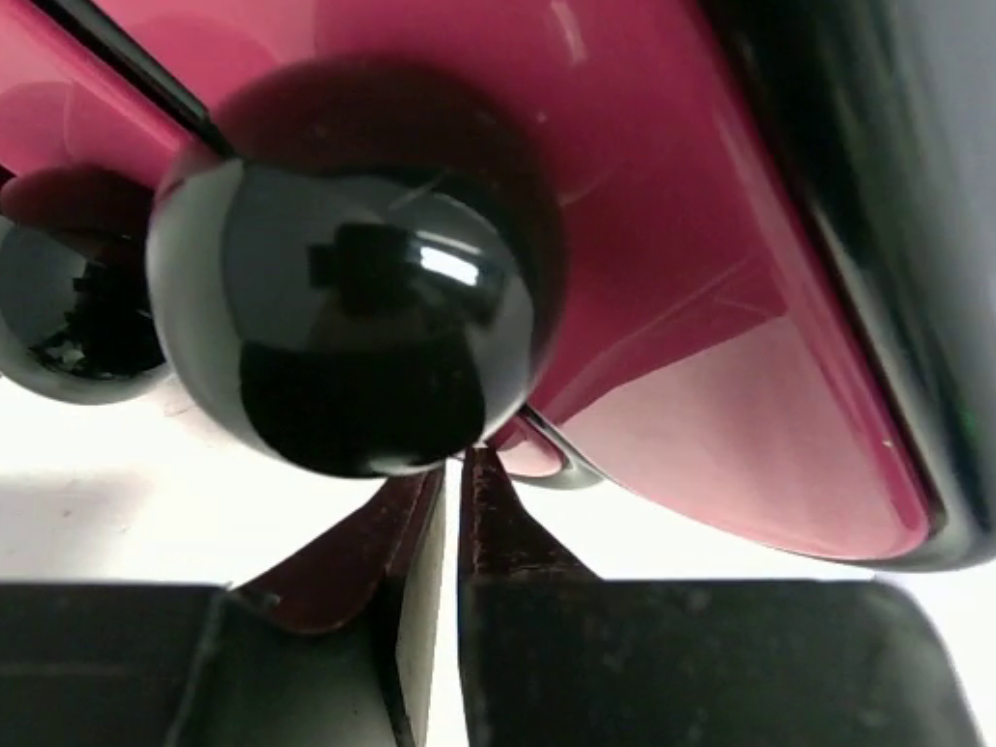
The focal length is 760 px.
**gap between jaw tips and the black knob near x=356, y=273? Use mm.**
96

